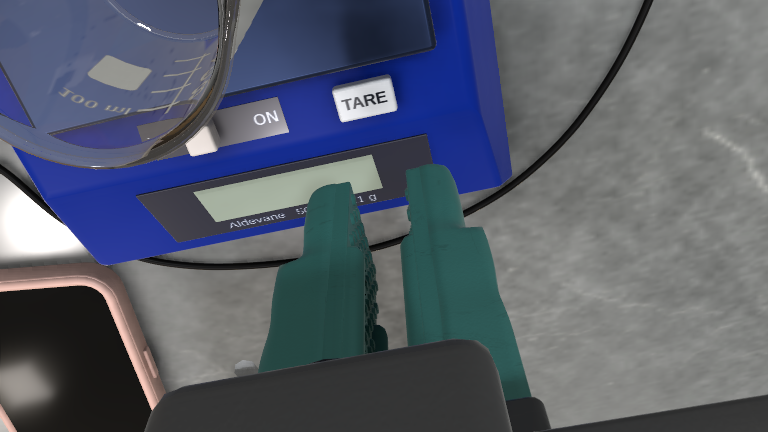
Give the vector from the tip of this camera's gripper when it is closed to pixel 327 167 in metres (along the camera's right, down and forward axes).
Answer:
(-0.020, -0.018, 0.053)

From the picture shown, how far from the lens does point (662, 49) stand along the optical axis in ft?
0.759

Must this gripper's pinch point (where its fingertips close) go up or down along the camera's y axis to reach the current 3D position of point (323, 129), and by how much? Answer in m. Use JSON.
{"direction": "up", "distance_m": 0.029}

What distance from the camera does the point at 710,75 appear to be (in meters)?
0.237

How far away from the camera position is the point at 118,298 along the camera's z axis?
0.277 meters

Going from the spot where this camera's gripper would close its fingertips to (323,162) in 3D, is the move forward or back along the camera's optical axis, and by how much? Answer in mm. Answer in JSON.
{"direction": "forward", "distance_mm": 52}

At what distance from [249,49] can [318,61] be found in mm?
19

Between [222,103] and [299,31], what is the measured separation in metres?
0.036

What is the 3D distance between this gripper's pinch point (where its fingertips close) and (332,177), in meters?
0.063

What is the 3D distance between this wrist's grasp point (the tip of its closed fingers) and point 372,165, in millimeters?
58

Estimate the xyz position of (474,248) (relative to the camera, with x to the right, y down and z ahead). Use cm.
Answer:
(1.7, 0.6, 11.7)

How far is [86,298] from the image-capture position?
0.274m

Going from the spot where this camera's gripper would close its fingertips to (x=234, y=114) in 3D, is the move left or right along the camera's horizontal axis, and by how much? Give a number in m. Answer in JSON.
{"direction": "left", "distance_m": 0.048}

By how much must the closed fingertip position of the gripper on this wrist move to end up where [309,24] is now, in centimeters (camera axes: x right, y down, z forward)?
(-2.2, -5.4, 1.6)

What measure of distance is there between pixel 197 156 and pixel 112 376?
0.151 m

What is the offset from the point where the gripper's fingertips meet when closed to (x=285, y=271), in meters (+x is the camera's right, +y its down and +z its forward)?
(-0.021, 0.009, -0.034)

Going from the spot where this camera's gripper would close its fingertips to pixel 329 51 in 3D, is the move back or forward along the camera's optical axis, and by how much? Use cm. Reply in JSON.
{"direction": "forward", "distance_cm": 2.0}

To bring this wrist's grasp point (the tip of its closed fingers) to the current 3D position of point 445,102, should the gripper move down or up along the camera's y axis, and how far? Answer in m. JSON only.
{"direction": "up", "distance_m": 0.036}

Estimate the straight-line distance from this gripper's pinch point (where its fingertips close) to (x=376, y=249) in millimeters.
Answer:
116

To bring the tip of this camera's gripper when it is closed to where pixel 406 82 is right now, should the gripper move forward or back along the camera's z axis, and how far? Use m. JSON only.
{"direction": "forward", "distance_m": 0.034}
